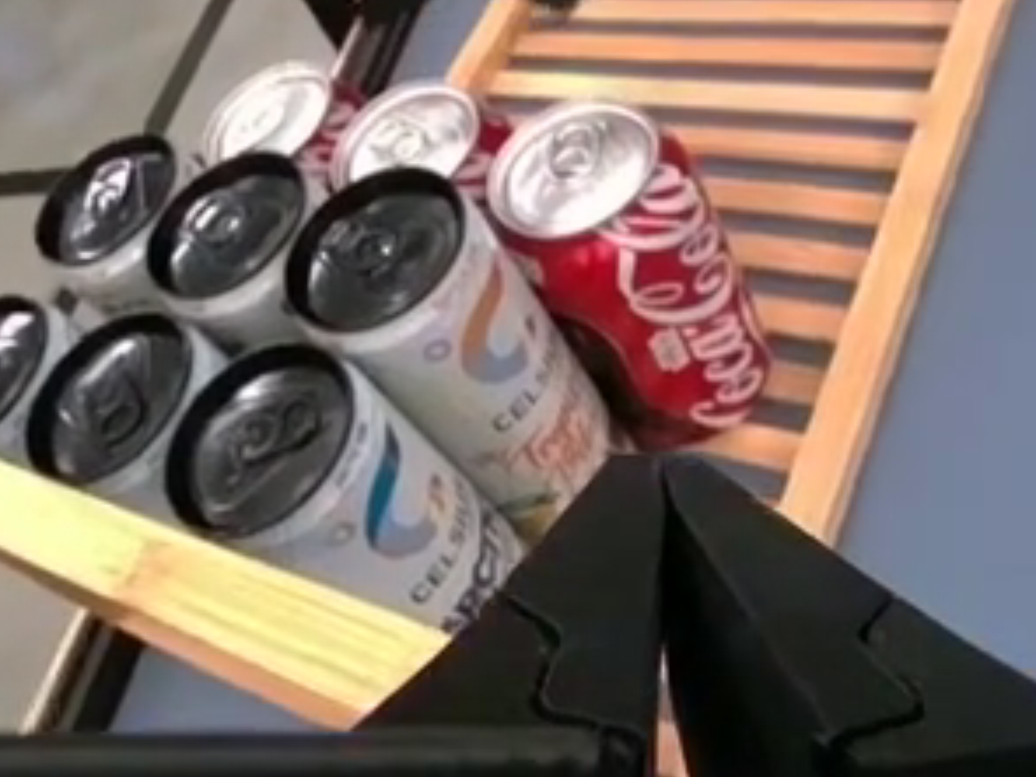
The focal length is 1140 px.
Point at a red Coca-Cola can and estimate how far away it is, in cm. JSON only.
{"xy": [600, 208], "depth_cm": 33.4}
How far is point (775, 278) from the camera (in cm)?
44.8
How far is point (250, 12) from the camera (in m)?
2.160
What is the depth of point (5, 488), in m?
0.292
